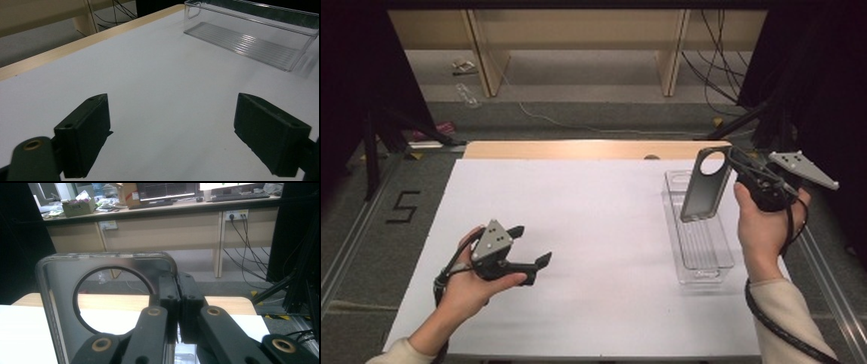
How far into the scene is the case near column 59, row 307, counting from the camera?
Approx. 137 millimeters
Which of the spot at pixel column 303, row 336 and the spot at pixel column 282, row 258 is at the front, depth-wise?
The spot at pixel column 303, row 336
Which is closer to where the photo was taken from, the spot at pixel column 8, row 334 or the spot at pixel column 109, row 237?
The spot at pixel column 8, row 334
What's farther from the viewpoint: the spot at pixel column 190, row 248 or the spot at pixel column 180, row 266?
The spot at pixel column 180, row 266
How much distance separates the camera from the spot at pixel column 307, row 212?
Approx. 1010 millimeters
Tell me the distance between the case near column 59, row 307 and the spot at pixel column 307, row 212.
Approx. 1389 millimeters
